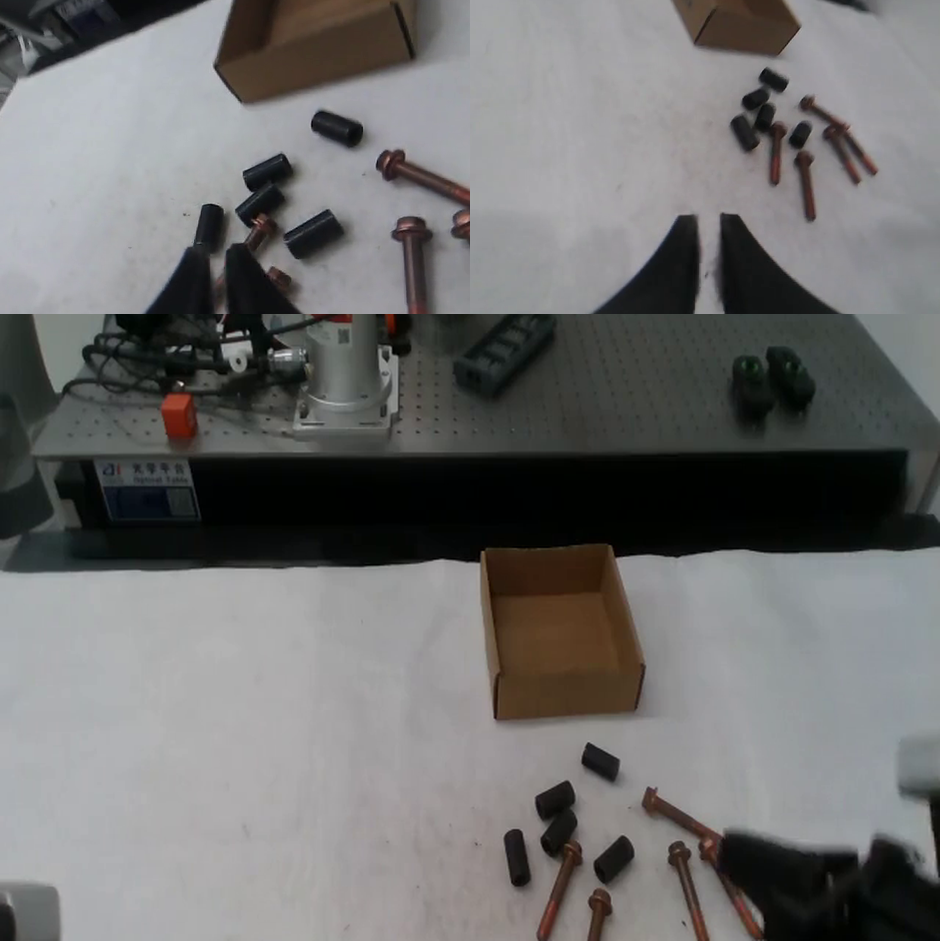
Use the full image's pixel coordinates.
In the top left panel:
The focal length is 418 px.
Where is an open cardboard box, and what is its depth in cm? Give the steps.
Pixel: (321, 48)
Endpoints: (221, 39), (411, 39)
Span in the image = 411 − 221 = 190 px
Physical span ≈ 15.0 cm
Depth = focal length × physical span / span in the image = 418 × 15.0 / 190 = 33.0 cm
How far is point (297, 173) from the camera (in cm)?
30.0
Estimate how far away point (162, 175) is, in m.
0.382
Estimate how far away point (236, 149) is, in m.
0.349
